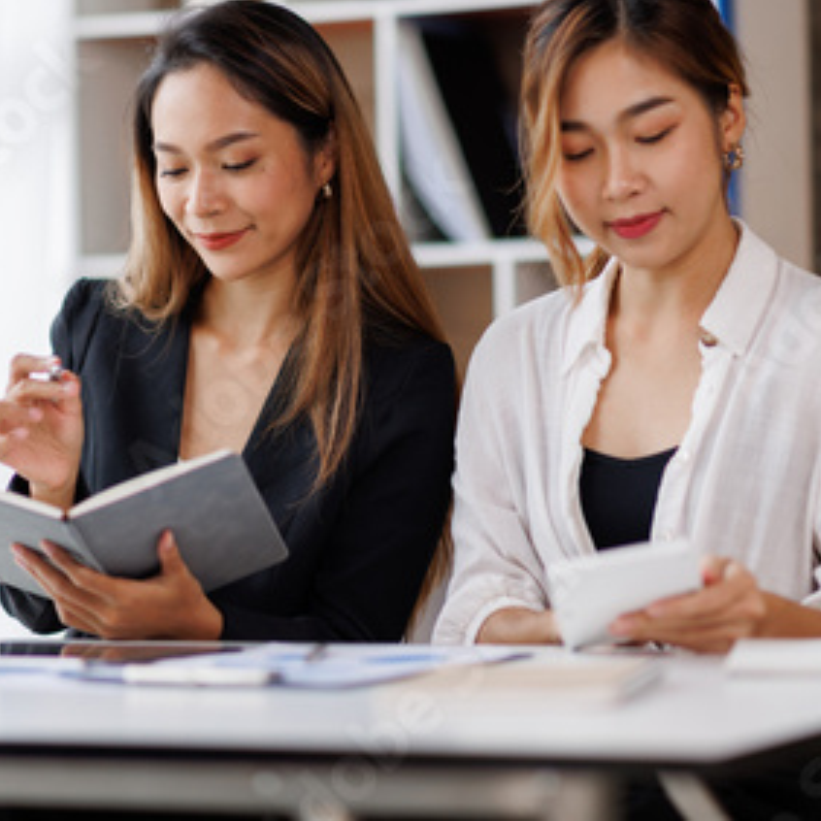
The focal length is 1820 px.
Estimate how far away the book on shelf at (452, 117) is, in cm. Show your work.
Edge pixels: (448, 20), (467, 241)
Real size: about 38.5 cm
Size in pixels = sqrt((467 - 448)^2 + (241 - 20)^2) = 222 px
Distance = focal length * real size / size in pixels = 1820 * 38.5 / 222 = 315.6 cm
